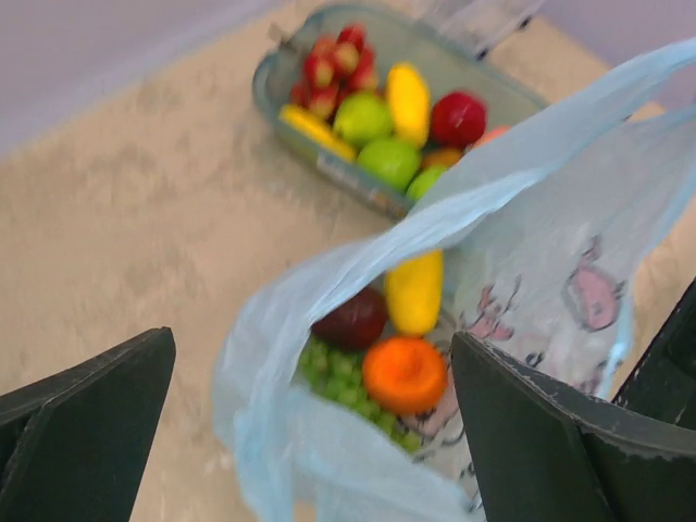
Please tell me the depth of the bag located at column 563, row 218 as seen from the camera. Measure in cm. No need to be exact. around 33 centimeters
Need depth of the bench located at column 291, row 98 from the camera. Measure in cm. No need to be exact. This photo doesn't show any bench.
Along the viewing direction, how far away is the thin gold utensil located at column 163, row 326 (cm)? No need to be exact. I can't find the thin gold utensil in this picture.
